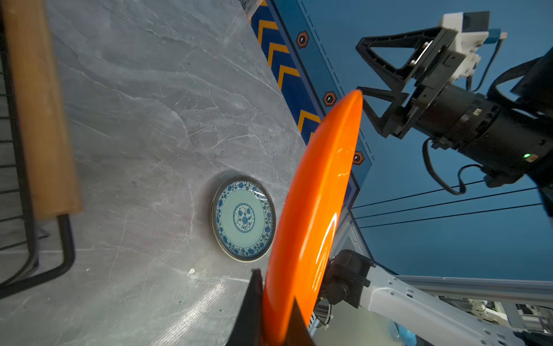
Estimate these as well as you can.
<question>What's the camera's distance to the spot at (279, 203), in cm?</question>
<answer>48.6cm.</answer>
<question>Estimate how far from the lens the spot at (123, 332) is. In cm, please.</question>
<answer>24.1cm.</answer>
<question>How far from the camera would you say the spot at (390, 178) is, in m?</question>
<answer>0.581m.</answer>
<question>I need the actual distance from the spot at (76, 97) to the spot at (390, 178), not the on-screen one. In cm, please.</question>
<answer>72.0cm.</answer>
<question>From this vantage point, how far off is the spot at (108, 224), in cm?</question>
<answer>26.1cm.</answer>
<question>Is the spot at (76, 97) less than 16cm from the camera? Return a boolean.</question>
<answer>False</answer>
